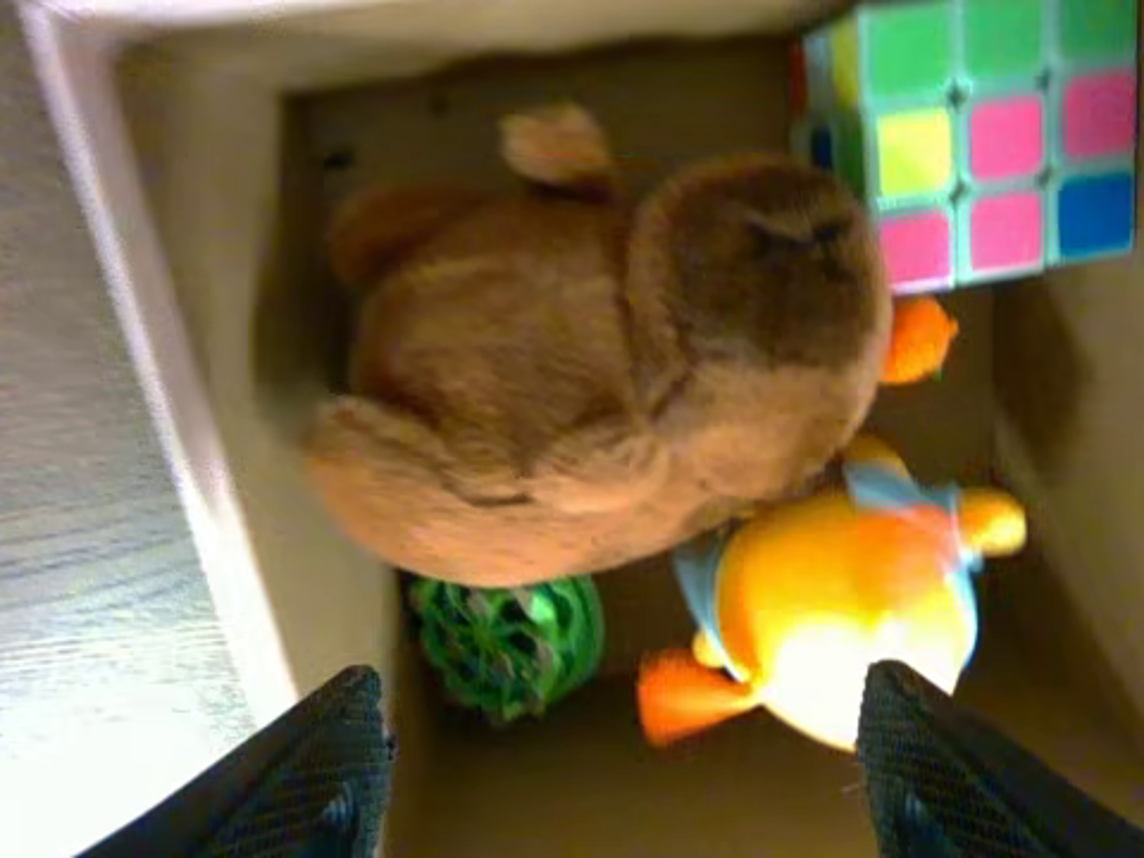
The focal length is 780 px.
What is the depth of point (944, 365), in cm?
23.1
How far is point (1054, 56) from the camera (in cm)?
15.2
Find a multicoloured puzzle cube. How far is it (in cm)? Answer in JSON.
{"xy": [966, 96], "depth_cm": 15.3}
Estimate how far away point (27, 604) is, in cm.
23.4
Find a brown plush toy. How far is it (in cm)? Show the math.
Location: (616, 361)
Opposite edges: (357, 327), (873, 385)
Span in pixels = sqrt((873 - 357)**2 + (385 - 327)**2) = 519 px
Physical span ~ 10.1 cm
Distance = focal length * physical span / span in pixels = 780 * 10.1 / 519 = 15.2 cm
